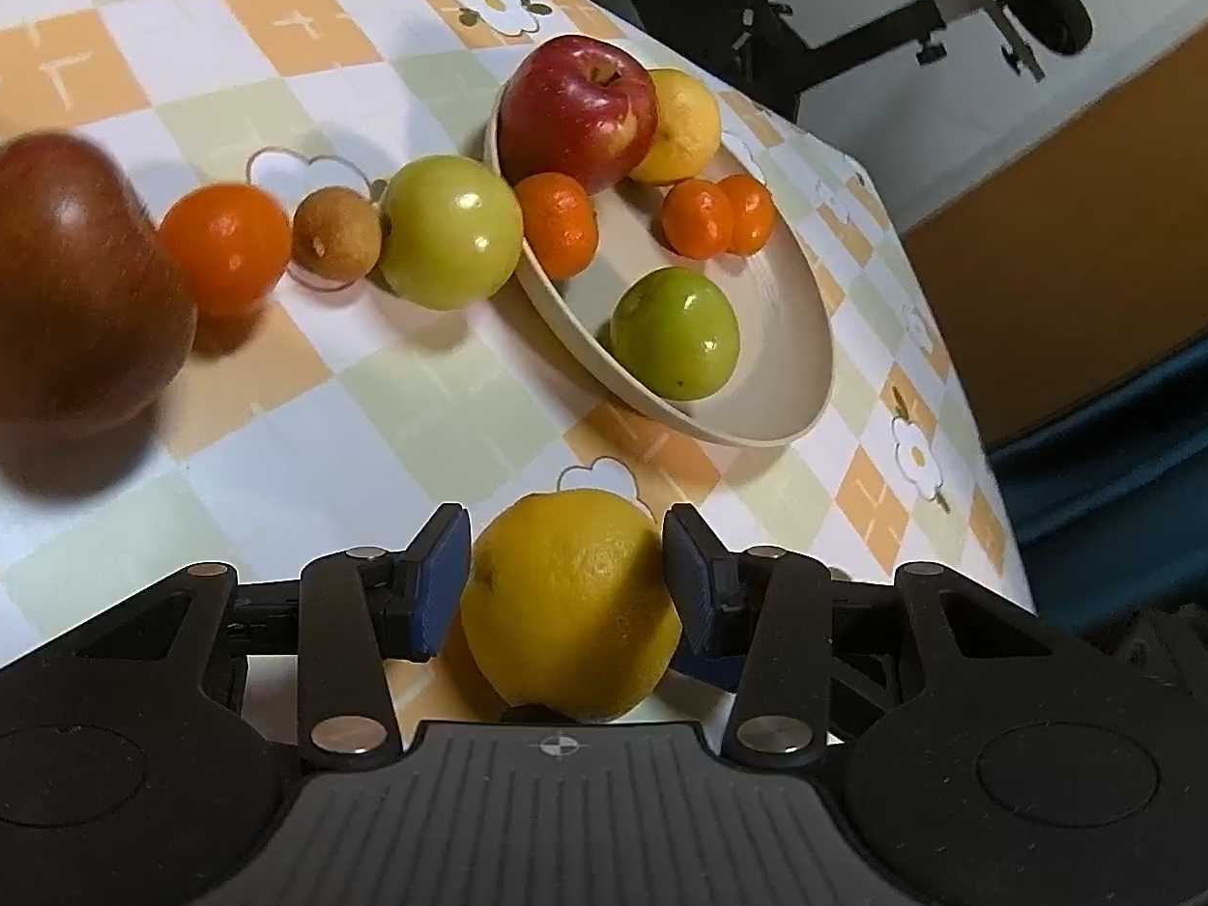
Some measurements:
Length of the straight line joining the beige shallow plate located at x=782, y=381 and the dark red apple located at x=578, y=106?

15.8 centimeters

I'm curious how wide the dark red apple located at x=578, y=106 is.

5.8 centimeters

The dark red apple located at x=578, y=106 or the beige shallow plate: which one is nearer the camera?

the dark red apple

